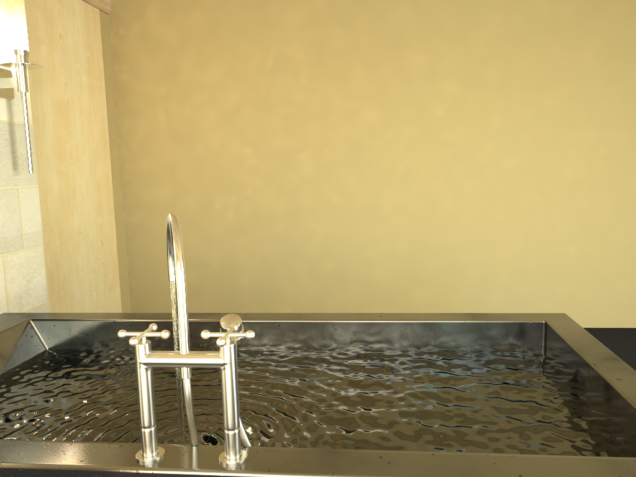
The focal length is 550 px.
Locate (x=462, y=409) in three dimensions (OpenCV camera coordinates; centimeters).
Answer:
(38, 48, 146)

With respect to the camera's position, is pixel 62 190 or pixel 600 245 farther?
pixel 600 245

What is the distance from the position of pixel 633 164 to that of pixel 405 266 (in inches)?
71.1

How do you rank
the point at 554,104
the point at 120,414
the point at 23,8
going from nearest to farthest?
the point at 120,414 < the point at 23,8 < the point at 554,104

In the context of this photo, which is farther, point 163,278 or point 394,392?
point 163,278

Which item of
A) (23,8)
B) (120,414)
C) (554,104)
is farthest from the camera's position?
(554,104)

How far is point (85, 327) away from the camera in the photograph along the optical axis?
2053 millimetres

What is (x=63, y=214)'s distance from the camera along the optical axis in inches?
143

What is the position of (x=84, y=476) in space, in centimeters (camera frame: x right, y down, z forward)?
(-44, 46, 103)

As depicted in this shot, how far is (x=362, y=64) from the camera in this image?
4.14m

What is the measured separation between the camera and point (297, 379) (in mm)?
1719

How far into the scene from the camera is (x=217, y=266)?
4463 millimetres

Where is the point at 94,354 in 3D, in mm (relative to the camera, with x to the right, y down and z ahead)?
(-814, 451, 2001)

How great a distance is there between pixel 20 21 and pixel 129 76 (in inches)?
73.6

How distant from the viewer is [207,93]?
169 inches

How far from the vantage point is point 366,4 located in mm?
4088

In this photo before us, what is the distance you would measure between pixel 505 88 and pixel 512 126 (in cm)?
28

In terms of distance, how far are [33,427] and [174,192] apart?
3.12 meters

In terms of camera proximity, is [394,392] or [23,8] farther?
[23,8]

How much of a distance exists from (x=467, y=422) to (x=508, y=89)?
3.22m

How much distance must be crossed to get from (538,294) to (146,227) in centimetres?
313

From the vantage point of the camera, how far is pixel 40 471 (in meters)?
1.04

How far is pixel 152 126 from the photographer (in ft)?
14.4
